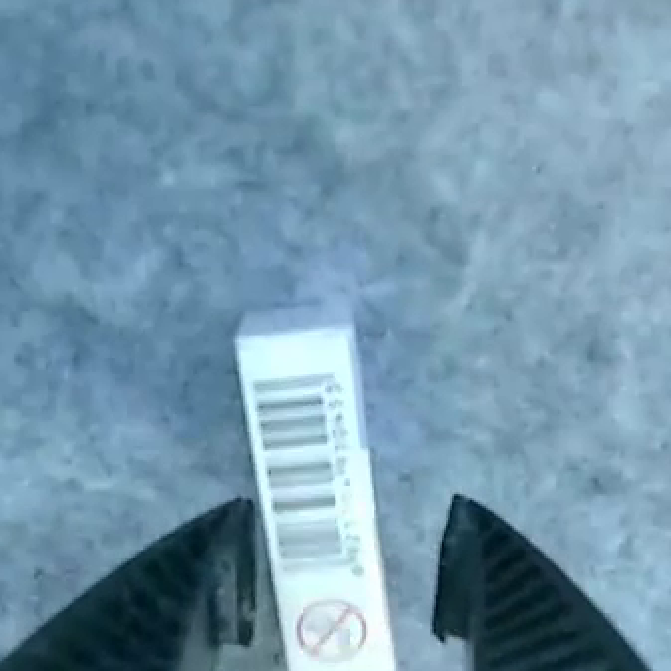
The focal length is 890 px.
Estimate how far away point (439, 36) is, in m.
0.118
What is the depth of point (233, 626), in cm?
12.4
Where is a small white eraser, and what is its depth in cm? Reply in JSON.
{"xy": [315, 516], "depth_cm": 12.5}
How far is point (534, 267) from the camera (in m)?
0.126
